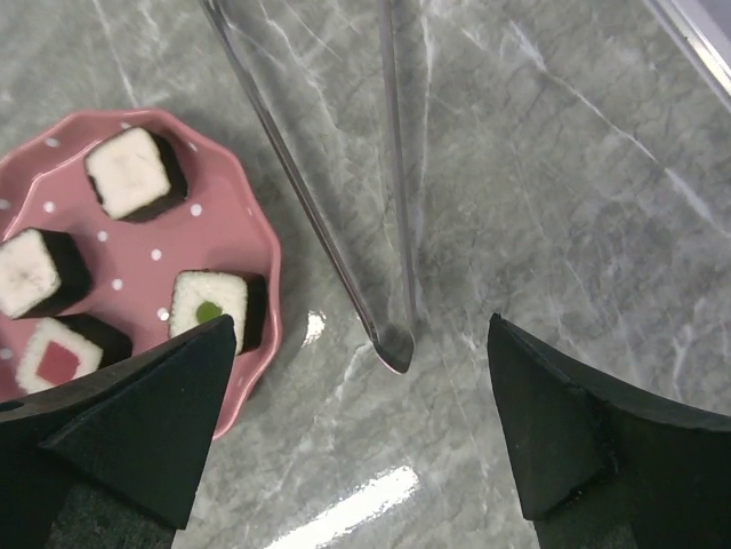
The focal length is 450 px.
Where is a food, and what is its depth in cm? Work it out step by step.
Location: (133, 170)
Edges: (116, 136), (157, 217)
Size in pixels = √((157 - 116)² + (217 - 136)²) = 91 px
True size ≈ 4.5 cm
Depth = focal length × true size / size in pixels = 450 × 4.5 / 91 = 22.3 cm
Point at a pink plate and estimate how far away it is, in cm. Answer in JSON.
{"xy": [219, 231], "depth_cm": 24.6}
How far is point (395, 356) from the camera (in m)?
0.240
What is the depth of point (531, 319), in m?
0.230
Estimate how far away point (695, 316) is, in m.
0.219
